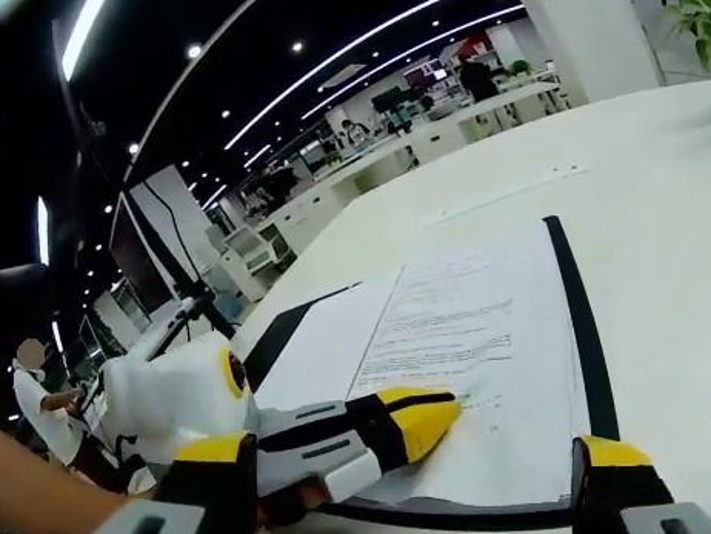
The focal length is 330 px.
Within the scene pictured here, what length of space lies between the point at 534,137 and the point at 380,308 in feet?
2.04

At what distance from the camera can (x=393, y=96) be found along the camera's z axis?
17.057 ft

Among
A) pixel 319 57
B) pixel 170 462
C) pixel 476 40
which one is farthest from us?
pixel 476 40

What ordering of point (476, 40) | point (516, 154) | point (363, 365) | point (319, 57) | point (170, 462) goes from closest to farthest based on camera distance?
point (170, 462) < point (363, 365) < point (516, 154) < point (319, 57) < point (476, 40)

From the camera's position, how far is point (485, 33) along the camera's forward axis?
4.95 metres

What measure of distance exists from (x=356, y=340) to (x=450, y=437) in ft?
0.58

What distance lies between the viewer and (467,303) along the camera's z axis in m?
0.27

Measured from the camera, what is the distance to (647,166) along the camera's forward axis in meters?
0.28

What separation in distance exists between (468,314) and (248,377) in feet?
1.10

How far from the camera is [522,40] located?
474.9 cm

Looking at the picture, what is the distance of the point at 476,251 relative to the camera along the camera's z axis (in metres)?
0.34

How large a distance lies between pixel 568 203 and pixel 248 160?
6359 millimetres

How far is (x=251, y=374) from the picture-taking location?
444 millimetres

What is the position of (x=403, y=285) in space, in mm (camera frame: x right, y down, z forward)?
(55, 21, 369)

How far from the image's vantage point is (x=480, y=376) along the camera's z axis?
192mm

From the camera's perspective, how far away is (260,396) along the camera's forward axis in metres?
0.37

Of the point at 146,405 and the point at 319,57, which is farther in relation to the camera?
the point at 319,57

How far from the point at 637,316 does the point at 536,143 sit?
59.0 centimetres

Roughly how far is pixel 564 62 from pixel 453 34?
4.49 m

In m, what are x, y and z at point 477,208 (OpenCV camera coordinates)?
(0.185, -0.093, 0.470)

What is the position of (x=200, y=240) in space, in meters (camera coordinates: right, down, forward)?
(-2.349, -0.439, 4.526)

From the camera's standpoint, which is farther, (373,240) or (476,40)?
(476,40)

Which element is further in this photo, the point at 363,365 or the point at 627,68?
the point at 627,68
